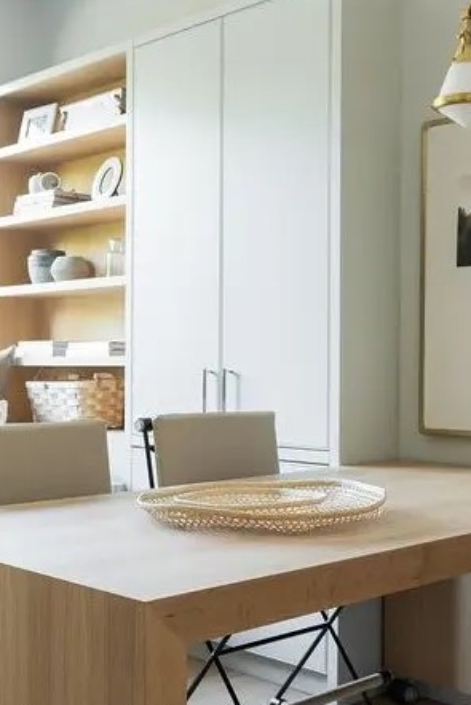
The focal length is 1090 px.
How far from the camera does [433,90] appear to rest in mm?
3385

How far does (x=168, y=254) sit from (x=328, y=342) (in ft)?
2.71

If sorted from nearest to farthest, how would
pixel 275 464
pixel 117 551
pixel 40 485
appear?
1. pixel 117 551
2. pixel 40 485
3. pixel 275 464

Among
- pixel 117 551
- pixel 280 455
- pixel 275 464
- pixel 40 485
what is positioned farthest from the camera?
pixel 280 455

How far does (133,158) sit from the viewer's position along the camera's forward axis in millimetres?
3994

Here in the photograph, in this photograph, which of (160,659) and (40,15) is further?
(40,15)

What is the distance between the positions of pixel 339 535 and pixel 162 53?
2.40 m

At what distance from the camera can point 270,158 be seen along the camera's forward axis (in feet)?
11.3

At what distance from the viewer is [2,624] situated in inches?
66.7

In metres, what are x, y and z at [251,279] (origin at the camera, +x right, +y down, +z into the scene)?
(0.05, -0.24, 3.51)

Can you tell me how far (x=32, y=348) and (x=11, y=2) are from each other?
1603mm

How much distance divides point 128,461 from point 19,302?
1.25 metres

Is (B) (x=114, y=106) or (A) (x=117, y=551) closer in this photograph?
(A) (x=117, y=551)

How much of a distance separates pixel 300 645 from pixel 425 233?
1313mm

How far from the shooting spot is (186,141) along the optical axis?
12.4ft

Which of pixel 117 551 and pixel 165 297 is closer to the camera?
pixel 117 551

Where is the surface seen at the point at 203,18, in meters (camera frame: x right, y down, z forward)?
(-0.11, -1.15, 3.68)

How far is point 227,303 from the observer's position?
3.60 meters

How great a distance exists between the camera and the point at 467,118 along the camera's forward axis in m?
2.84

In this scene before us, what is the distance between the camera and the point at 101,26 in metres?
4.60

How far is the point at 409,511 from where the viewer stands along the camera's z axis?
2.27 metres

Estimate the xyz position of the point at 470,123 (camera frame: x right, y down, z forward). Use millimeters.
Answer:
(672, -656, 3089)

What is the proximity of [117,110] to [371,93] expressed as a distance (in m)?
1.26
